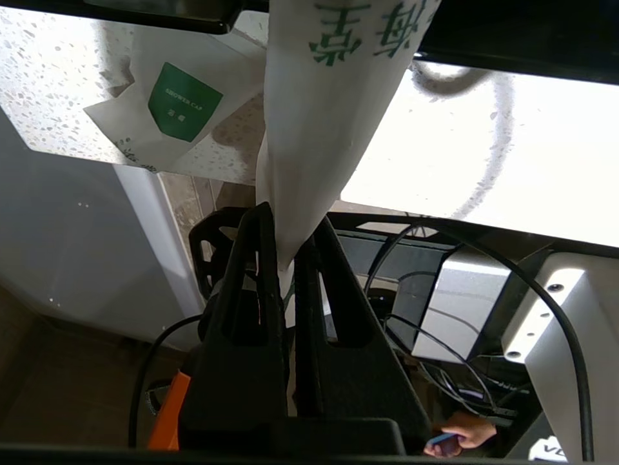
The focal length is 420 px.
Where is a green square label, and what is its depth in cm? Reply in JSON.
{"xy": [184, 101], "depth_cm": 18.7}
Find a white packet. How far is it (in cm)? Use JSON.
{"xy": [198, 72], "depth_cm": 18.3}
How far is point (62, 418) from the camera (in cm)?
165.9
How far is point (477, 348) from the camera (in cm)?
40.5
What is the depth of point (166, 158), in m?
0.211
